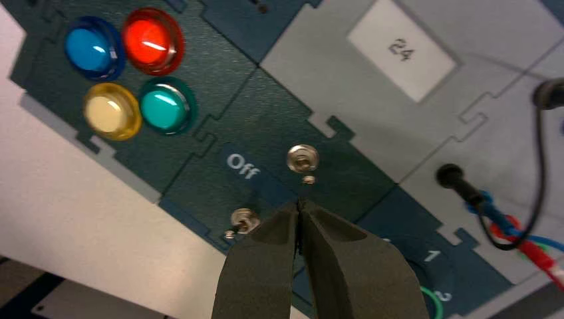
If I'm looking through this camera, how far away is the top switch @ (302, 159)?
15.8 cm
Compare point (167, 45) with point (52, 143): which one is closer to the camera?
Point (167, 45)
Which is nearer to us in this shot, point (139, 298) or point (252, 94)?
Point (252, 94)
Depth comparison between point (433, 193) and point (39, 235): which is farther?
Point (39, 235)
